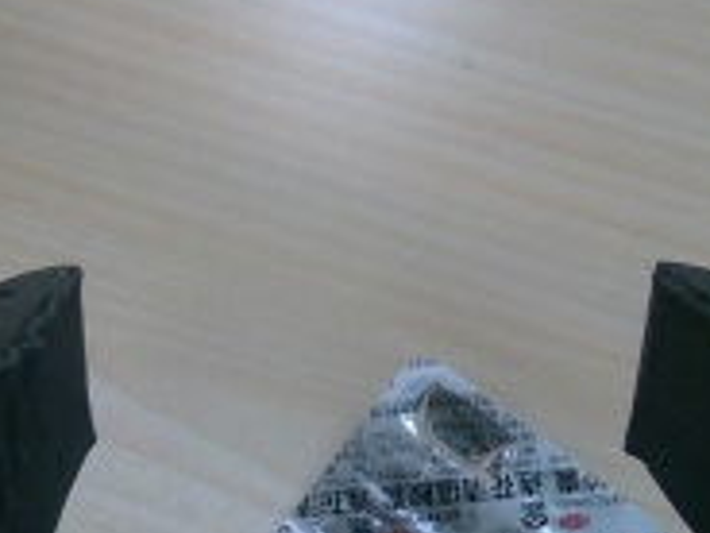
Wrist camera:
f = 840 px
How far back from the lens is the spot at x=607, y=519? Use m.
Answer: 0.154 metres
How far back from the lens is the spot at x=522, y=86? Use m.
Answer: 0.237 metres
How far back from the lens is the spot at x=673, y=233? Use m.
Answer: 0.218 metres
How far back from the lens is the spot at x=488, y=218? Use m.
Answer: 0.210 metres
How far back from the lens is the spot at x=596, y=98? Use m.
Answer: 0.239 metres
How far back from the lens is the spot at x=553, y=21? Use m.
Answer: 0.253 metres
